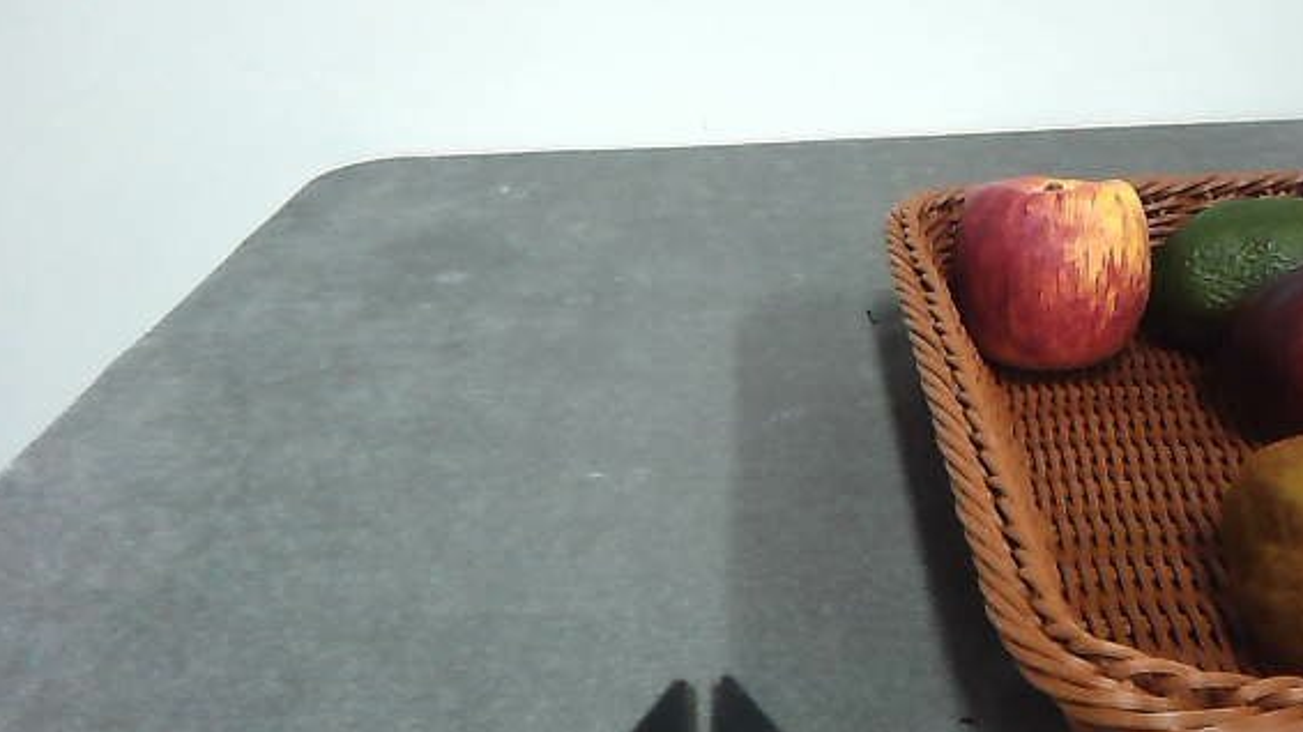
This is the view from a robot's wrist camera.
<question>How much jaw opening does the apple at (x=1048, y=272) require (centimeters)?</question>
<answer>6.8 centimeters</answer>
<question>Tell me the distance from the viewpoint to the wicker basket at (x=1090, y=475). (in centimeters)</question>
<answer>34.1 centimeters</answer>
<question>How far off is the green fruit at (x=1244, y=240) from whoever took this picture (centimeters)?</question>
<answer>37.7 centimeters</answer>
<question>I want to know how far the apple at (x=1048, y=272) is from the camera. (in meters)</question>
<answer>0.362 meters</answer>
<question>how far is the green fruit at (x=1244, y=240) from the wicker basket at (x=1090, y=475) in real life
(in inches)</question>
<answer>4.5 inches</answer>
